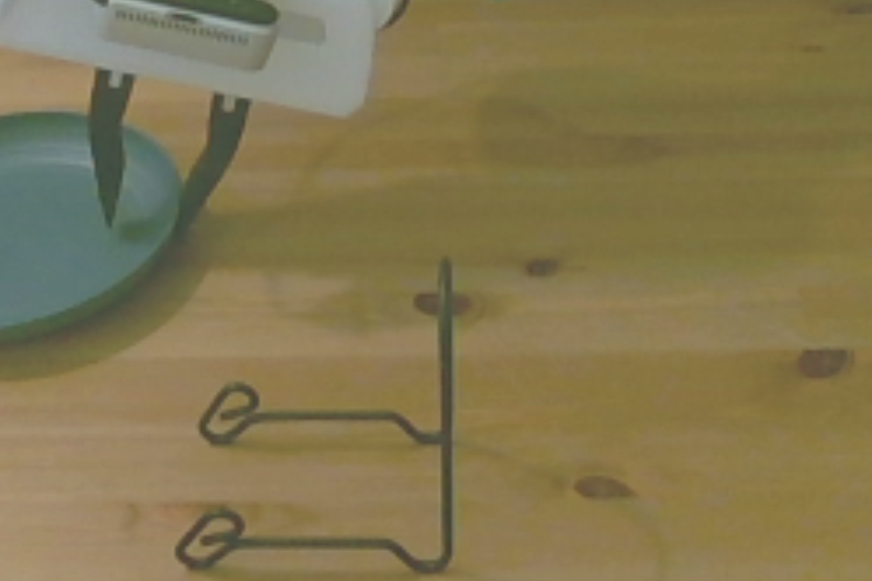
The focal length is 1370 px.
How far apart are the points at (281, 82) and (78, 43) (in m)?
0.10
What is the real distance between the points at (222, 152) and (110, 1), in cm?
10.5
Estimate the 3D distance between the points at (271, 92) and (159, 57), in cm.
6.0
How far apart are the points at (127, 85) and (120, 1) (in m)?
0.05
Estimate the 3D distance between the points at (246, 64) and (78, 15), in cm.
8.8
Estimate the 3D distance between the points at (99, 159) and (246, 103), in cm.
8.7
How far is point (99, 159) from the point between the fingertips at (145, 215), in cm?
4.8
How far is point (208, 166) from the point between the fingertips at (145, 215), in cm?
5.4
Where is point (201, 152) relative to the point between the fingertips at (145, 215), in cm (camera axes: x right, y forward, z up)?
3.5, -3.0, 3.6
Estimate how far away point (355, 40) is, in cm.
70.0
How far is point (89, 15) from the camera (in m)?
0.69
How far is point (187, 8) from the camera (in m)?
0.69
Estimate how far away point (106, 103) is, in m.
0.72
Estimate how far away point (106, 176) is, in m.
0.74
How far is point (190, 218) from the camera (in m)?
0.76
